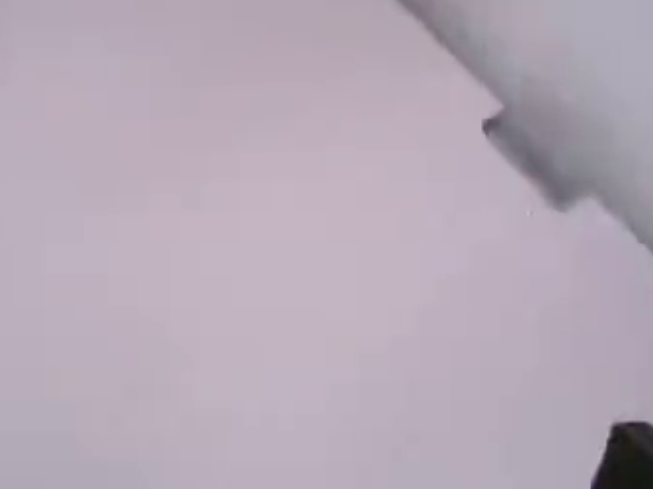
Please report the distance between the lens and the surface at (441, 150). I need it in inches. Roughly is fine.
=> 17 inches.
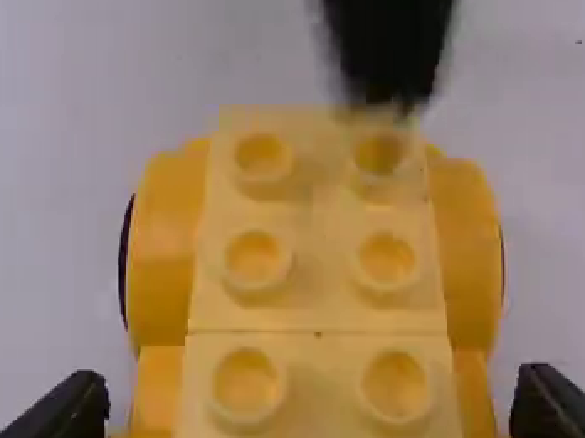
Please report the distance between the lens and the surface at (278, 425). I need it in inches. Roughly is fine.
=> 3 inches.
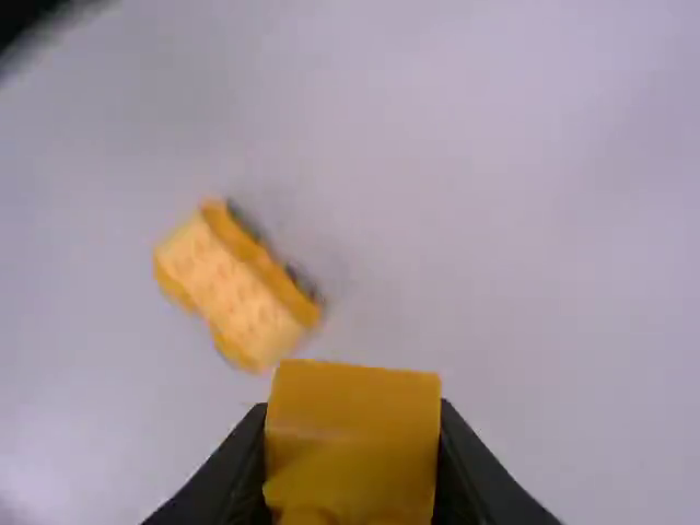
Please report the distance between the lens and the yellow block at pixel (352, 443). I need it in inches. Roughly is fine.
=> 3 inches.
